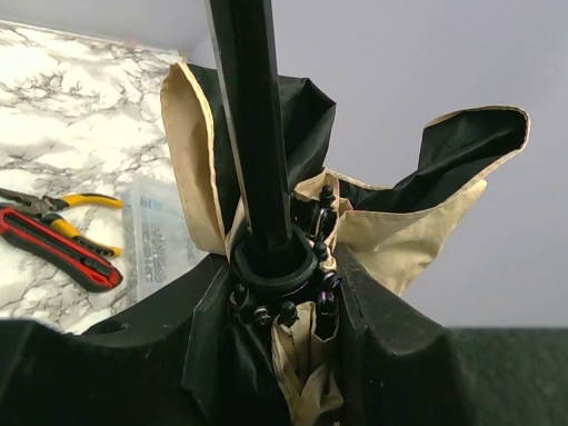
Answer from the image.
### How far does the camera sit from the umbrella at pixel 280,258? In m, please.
Approximately 0.105 meters.

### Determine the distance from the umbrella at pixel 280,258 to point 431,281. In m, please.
Approximately 0.712 meters.

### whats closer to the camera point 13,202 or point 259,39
Point 259,39.

